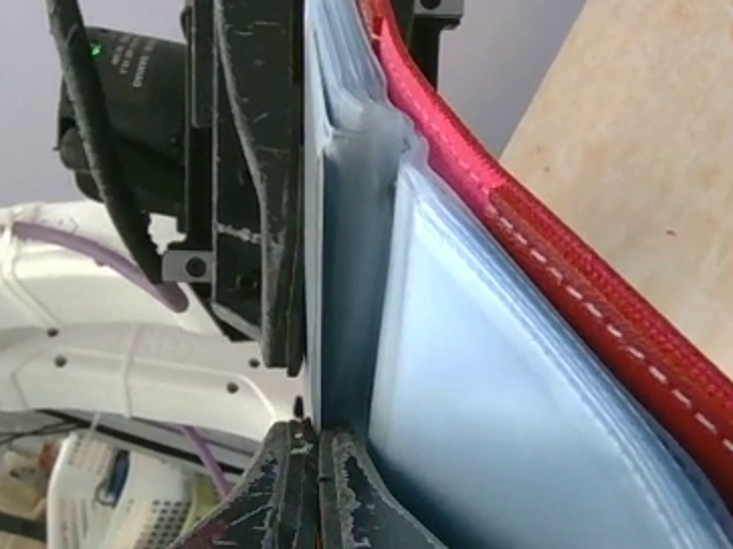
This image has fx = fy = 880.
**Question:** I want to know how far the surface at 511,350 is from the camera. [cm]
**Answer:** 10.0

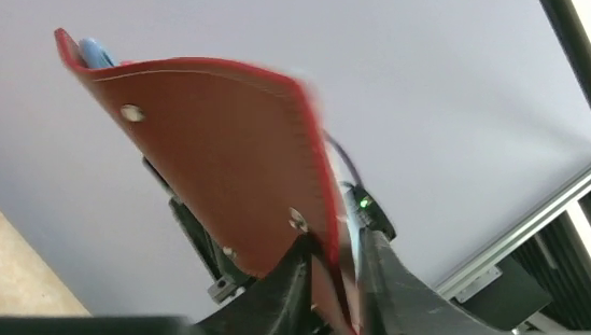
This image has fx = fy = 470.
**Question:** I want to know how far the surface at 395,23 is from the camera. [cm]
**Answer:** 79.1

